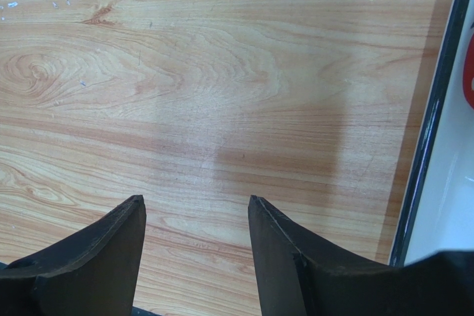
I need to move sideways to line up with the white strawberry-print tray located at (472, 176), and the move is 12.9 cm to the right.
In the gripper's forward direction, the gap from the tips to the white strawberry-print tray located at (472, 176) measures 0.9 cm.
